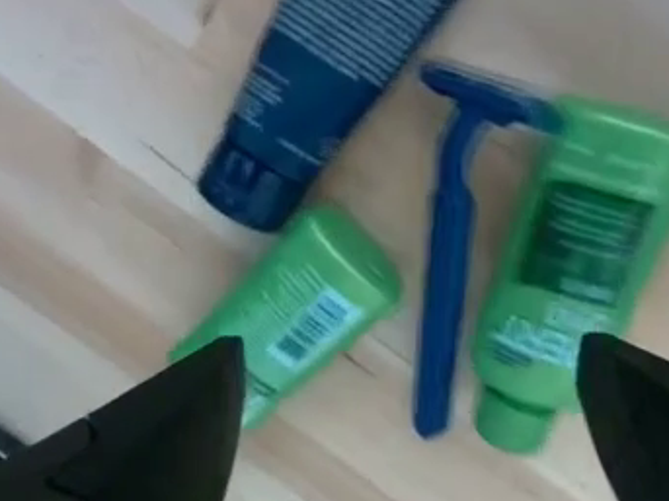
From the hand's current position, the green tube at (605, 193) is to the right.
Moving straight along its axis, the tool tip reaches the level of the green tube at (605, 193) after 0.049 metres.
